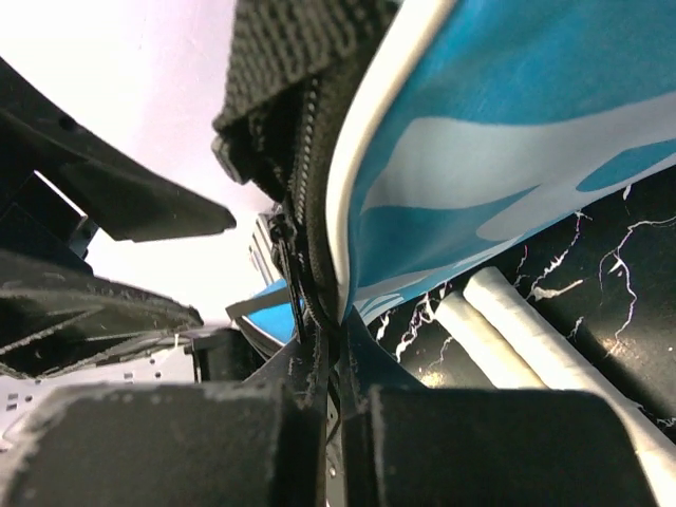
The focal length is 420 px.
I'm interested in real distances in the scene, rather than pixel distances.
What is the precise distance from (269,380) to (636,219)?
229 millimetres

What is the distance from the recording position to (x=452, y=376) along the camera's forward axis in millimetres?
332

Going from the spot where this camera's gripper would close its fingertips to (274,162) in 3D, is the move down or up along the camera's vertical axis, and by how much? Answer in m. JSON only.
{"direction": "up", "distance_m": 0.039}

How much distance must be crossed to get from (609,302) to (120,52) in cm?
58.8

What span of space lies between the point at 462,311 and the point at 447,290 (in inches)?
1.70

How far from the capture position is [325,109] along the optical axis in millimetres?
70

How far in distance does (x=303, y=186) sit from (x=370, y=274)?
2.13 inches

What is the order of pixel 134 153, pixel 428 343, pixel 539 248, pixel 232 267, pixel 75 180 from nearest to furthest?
pixel 75 180, pixel 539 248, pixel 428 343, pixel 134 153, pixel 232 267

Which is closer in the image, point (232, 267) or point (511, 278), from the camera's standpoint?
point (511, 278)

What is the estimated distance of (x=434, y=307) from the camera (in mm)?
353

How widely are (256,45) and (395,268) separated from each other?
0.294 ft

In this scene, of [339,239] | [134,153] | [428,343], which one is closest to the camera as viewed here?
[339,239]

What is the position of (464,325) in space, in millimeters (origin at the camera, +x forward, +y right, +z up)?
(295, 87, -48)

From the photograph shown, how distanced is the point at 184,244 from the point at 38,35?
351 mm

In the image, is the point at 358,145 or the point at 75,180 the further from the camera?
the point at 75,180

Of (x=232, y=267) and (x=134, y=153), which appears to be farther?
(x=232, y=267)

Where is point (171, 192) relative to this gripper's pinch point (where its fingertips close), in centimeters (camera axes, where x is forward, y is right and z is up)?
(3.4, -7.4, 4.8)

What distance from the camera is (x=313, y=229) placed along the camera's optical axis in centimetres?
9.0

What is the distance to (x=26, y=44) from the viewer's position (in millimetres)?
478

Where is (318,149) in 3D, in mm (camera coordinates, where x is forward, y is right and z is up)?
(75, -4, 20)

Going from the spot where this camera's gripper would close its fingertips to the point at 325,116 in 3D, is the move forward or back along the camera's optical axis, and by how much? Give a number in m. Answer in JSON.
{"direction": "back", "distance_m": 0.079}

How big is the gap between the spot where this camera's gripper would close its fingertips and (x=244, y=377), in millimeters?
345

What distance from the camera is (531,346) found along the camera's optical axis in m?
0.25

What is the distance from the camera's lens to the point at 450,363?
1.100ft

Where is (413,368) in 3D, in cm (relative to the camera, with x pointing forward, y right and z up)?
(37.5, 6.5, -10.0)

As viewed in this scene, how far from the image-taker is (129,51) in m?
0.52

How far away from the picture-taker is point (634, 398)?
0.718ft
